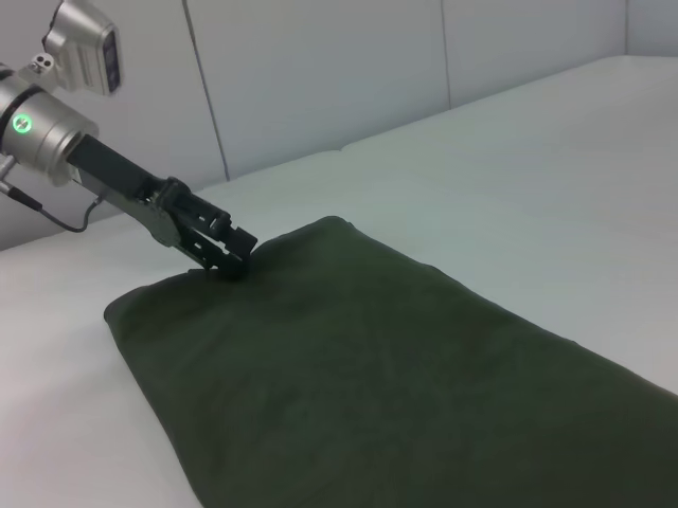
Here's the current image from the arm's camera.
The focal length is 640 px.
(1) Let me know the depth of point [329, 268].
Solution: 55.7 cm
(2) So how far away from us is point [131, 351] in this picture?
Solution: 48.5 cm
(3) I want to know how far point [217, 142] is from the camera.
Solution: 85.6 cm
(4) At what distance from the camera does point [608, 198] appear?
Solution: 59.4 cm
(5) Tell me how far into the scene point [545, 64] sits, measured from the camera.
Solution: 108.9 cm
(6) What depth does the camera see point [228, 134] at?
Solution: 85.9 cm
